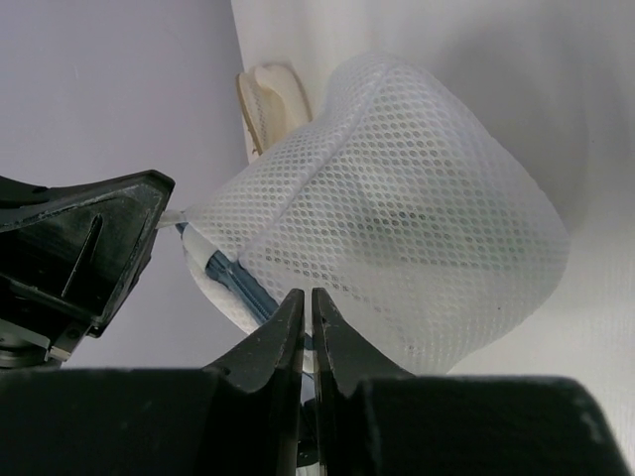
Would the tool's pointing direction hit within 2.2cm of the blue zip strip near (233, 282)? no
What is the depth gap between the gripper fingertips and the blue zip strip near (233, 282), along the approach direction only? About 1.5cm, forward only.
